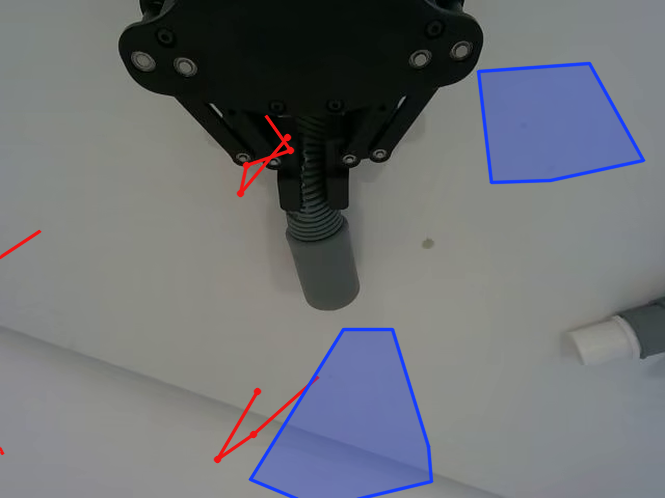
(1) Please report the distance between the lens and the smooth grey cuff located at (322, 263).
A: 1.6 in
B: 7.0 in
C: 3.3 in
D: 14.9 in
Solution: B: 7.0 in
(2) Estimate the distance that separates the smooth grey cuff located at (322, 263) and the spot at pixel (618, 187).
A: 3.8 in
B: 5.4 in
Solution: B: 5.4 in
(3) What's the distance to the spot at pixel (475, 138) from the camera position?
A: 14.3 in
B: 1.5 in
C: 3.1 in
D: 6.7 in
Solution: D: 6.7 in
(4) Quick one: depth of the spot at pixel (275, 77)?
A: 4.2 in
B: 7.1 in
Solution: A: 4.2 in
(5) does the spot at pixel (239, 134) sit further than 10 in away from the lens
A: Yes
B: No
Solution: B: No
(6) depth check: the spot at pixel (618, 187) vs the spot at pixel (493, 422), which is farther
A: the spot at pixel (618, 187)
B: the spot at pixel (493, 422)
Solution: B: the spot at pixel (493, 422)
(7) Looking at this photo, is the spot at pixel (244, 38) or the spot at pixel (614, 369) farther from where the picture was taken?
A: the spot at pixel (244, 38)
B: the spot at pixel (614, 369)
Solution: B: the spot at pixel (614, 369)
